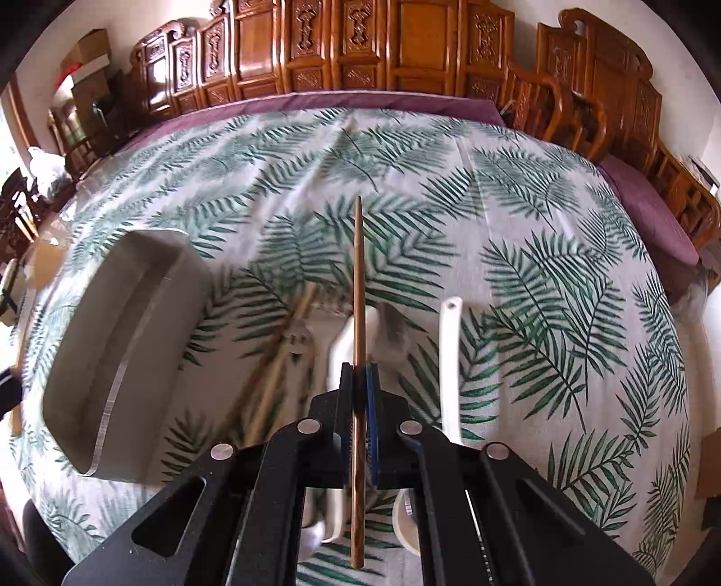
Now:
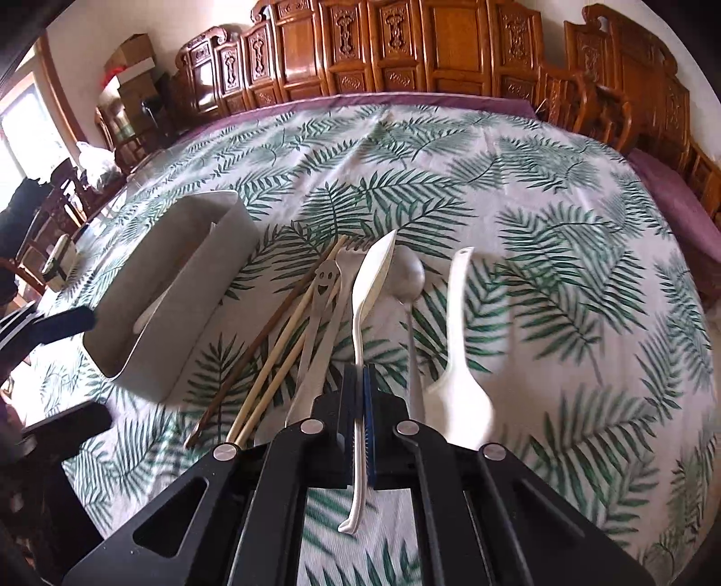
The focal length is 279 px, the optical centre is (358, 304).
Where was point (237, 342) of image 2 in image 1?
[206, 419]
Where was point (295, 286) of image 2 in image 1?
[263, 350]
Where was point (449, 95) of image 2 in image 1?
[410, 94]
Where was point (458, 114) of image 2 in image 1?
[427, 120]
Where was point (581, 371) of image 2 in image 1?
[568, 423]
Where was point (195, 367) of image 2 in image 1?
[166, 445]
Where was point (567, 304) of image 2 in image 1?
[554, 353]
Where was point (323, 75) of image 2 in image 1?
[279, 71]
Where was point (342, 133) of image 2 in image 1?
[301, 143]
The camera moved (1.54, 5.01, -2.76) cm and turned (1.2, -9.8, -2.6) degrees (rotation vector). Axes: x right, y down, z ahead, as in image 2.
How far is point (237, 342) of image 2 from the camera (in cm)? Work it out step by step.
Match in image 1: (206, 419)
Lens distortion: too large to triangulate
Estimated depth: about 20.5 cm
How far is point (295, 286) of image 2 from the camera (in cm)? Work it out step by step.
Match in image 1: (263, 350)
Lens distortion: small
With the camera's turn undone = (263, 350) rotated by (-1.2, 9.8, 2.6) degrees = (312, 351)
Shift in y = 351 - 286 = 65 px
Pixels from centre = 351 - 304 = 47 px
Depth = (focal length * move down - pixels from centre * move ahead) / shift = (279 * 5.01 - 47 * (-2.76)) / 65 = (1397.79 - (-129.72)) / 65 = 1527.51 / 65 = 23.5 cm
